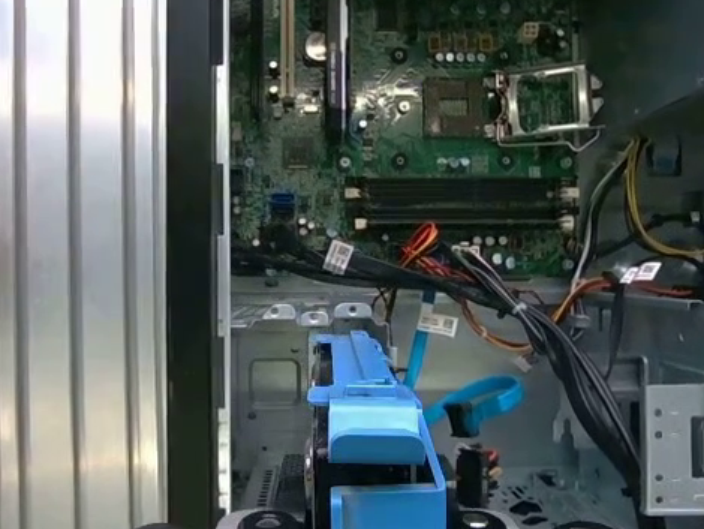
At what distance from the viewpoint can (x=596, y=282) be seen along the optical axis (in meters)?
0.400

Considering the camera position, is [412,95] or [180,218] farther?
[412,95]

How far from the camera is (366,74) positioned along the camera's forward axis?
1.366ft

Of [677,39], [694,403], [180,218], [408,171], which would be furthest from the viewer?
[408,171]

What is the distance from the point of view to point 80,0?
0.418 meters

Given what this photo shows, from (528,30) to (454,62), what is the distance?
0.176 ft

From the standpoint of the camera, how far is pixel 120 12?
0.421m

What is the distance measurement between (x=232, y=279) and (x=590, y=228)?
25.5 centimetres

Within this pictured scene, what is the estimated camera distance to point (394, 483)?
0.117m

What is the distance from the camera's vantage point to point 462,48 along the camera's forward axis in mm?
417

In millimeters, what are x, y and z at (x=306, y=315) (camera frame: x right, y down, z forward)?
(-21, 23, 273)

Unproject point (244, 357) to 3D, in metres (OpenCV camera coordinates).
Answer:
(-0.077, 0.066, 0.423)

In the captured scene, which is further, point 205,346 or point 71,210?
point 71,210

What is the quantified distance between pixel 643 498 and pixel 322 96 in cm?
30.3

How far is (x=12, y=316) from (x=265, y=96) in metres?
0.242

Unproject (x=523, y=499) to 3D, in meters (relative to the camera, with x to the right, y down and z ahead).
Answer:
(0.115, 0.158, 0.406)

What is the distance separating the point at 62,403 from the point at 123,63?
0.823 ft

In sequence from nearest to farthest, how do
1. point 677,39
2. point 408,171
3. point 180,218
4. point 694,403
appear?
1. point 180,218
2. point 694,403
3. point 677,39
4. point 408,171

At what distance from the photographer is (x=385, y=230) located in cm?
40.9

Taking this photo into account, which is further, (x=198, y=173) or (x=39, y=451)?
(x=39, y=451)

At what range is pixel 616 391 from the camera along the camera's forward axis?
1.401 ft

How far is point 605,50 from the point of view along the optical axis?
39.4 cm
